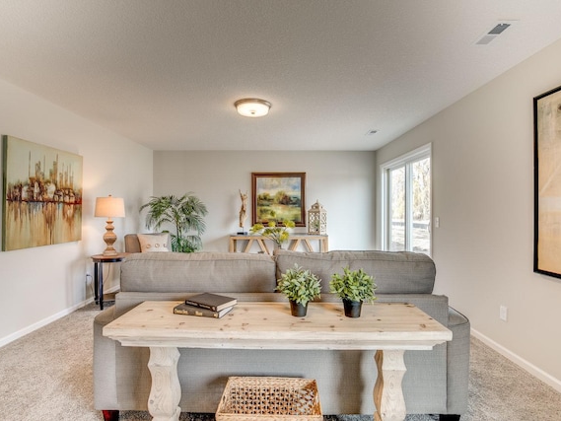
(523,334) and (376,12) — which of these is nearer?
(376,12)

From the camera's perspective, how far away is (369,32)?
6.43 feet

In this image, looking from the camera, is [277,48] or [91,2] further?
[277,48]

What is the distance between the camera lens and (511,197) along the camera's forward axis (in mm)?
2506

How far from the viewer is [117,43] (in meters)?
2.05

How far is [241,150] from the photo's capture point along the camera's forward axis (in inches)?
227

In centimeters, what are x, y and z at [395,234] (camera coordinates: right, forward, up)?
(188, 516, -39)

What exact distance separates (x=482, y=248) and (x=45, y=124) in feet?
14.3

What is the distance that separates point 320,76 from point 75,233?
10.3 feet

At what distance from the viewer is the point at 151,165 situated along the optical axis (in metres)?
5.74

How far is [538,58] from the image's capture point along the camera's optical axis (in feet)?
7.37

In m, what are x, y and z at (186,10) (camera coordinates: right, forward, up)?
(-0.52, 1.73, 1.11)

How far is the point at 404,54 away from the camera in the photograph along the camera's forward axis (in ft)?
7.39

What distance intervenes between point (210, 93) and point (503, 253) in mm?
2881

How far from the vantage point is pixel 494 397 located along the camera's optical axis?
6.32 ft

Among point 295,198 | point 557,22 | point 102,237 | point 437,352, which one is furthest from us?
point 295,198

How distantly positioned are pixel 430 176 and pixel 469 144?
0.86 m

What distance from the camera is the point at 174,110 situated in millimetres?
3453

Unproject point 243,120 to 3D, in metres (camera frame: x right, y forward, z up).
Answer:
(-0.47, 3.88, 1.11)

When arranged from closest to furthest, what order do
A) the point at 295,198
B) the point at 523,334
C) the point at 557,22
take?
the point at 557,22 < the point at 523,334 < the point at 295,198

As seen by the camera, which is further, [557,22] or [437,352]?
[557,22]

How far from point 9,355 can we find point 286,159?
459cm

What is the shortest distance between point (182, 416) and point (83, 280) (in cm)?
274
